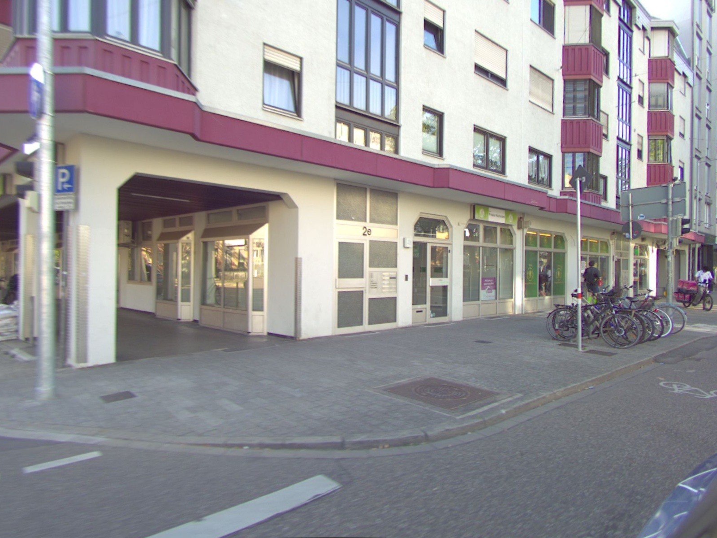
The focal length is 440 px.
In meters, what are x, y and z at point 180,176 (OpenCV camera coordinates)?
(-3.08, -1.54, 7.54)

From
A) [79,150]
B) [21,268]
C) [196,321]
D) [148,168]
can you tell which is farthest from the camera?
[196,321]

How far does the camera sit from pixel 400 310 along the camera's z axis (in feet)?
37.2

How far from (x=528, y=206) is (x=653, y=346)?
6.42 metres

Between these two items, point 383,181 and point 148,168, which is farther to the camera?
point 383,181

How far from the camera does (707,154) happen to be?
111 feet

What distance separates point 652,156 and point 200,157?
25.7m

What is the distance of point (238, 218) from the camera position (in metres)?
12.4

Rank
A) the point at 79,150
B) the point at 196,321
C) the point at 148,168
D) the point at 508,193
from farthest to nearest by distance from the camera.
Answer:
the point at 508,193
the point at 196,321
the point at 148,168
the point at 79,150

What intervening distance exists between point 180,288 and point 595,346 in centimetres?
995

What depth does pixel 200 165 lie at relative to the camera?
25.3ft

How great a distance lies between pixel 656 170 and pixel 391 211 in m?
20.8

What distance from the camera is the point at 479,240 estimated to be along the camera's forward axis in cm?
1381

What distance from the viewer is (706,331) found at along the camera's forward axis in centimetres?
1199

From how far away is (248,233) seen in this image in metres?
9.81

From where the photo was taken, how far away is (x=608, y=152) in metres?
20.6

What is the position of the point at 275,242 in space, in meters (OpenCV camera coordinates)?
(-1.82, -0.57, 9.68)

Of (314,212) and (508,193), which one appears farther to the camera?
(508,193)

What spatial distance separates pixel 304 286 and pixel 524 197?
292 inches

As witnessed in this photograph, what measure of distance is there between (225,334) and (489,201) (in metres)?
8.46

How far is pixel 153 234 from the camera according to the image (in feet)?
44.2

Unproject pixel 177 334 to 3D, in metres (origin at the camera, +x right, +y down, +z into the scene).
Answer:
(-3.92, 1.36, 9.45)

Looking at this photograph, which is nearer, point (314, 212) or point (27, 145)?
point (27, 145)
